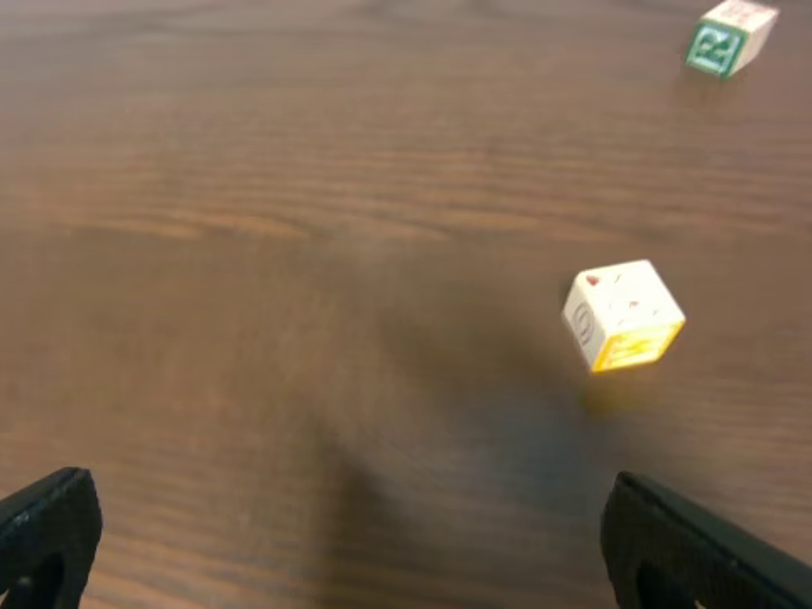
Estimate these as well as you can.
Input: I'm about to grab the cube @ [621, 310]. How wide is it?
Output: 3.8 centimetres
